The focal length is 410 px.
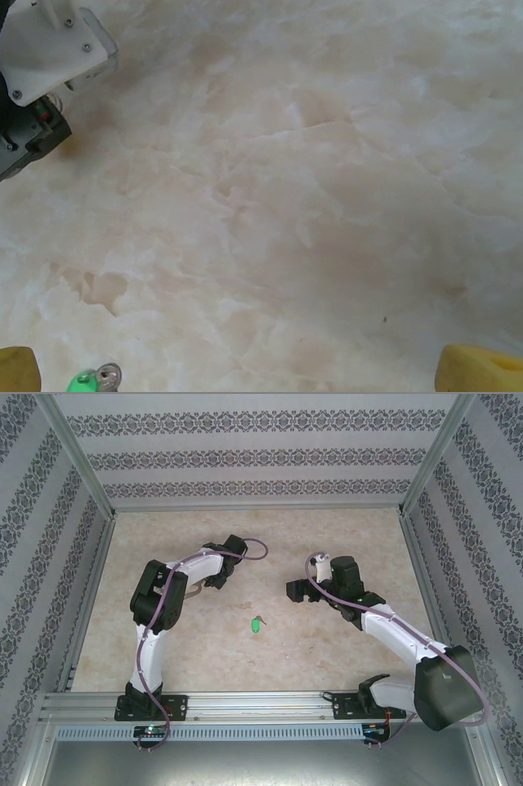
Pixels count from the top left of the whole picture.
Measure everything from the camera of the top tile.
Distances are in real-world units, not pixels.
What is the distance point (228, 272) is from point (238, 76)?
0.166 meters

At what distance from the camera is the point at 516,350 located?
196 millimetres

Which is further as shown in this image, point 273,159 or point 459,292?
point 273,159

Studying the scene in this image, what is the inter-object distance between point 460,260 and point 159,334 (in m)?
0.181

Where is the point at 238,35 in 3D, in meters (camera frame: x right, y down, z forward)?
(-0.021, -0.140, 0.359)

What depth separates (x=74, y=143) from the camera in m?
0.354

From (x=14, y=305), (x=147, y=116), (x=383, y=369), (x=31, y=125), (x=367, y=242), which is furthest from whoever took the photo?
(x=147, y=116)

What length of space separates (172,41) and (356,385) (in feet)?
1.076

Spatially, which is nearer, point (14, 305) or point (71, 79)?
point (71, 79)

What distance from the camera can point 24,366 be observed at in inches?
3.30

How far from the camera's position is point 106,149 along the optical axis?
0.339 m

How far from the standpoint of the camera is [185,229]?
0.279 m

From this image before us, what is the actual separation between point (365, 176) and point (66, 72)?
0.205 m

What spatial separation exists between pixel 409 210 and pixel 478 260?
45mm

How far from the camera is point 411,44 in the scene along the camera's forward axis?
300mm

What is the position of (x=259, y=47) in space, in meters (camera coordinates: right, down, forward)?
(-0.003, -0.125, 0.344)

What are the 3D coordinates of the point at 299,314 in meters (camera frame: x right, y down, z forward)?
(0.022, 0.068, 0.231)

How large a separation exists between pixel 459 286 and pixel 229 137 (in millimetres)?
182

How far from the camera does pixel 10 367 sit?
7.8 cm

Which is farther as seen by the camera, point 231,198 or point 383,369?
point 231,198

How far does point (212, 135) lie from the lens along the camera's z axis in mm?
313

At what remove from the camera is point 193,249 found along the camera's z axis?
0.887ft

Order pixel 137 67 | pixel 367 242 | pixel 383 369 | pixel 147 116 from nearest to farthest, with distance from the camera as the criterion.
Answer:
pixel 383 369 → pixel 367 242 → pixel 147 116 → pixel 137 67
